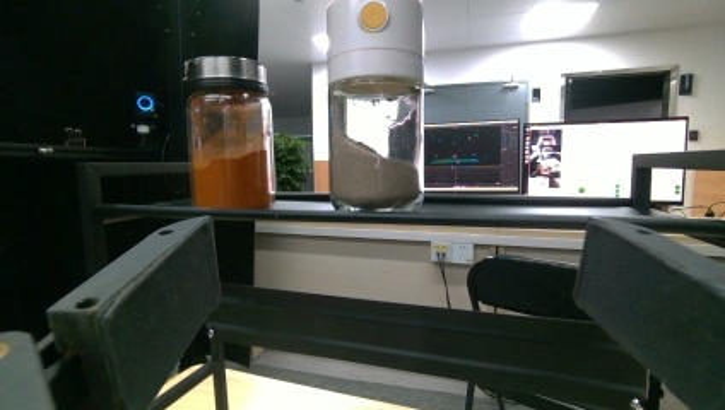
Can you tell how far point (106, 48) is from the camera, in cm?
About 131.0cm from the camera.

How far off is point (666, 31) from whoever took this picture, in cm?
Its depth is about 313.9cm.

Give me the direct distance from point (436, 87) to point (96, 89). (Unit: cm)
Just about 319.0cm.

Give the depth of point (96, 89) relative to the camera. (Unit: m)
I'd estimate 1.277m.

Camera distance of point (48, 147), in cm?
It's roughly 109.7cm from the lens.

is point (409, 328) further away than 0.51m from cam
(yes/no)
no

